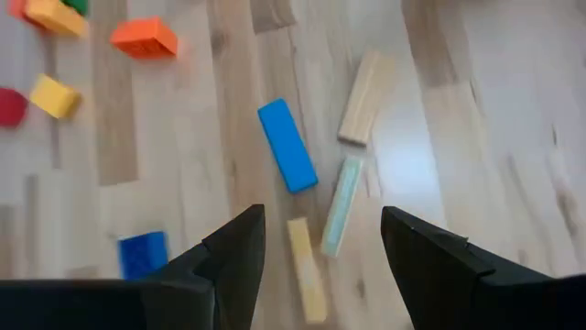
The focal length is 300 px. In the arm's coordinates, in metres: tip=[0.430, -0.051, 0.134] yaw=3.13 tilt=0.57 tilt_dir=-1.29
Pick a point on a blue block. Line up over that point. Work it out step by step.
Blue block: pixel (289, 152)
Where the gripper would land: (341, 219)
Error right in the image ≈ -0.040 m
Error up in the image ≈ 0.055 m
Image right, in the arm's axes = (cos(yaw), sin(yaw)) = (cos(3.13), sin(3.13)) = (-1.000, 0.012)
Image up, in the arm's axes = (-sin(yaw), cos(yaw)) = (-0.012, -1.000)
Move = error right × image right + error up × image up = -0.040 × (-1.000, 0.012) + 0.055 × (-0.012, -1.000) = (0.039, -0.055) m
Goal = tip + move = (0.430, -0.051) + (0.039, -0.055) = (0.469, -0.106) m
Distance to move = √(0.039² + (-0.055)²) = 0.067 m
Lined up already (within 0.02 m)? 0.067 ≥ 0.02, so no
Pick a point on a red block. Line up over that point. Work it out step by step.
Red block: pixel (13, 101)
Where the gripper would land: (341, 219)
Error right in the image ≈ -0.332 m
Error up in the image ≈ 0.120 m
Image right, in the arm's axes = (cos(yaw), sin(yaw)) = (cos(3.13), sin(3.13)) = (-1.000, 0.012)
Image up, in the arm's axes = (-sin(yaw), cos(yaw)) = (-0.012, -1.000)
Move = error right × image right + error up × image up = -0.332 × (-1.000, 0.012) + 0.120 × (-0.012, -1.000) = (0.331, -0.124) m
Goal = tip + move = (0.430, -0.051) + (0.331, -0.124) = (0.761, -0.175) m
Distance to move = √(0.331² + (-0.124)²) = 0.353 m
Lined up already (within 0.02 m)? 0.353 ≥ 0.02, so no
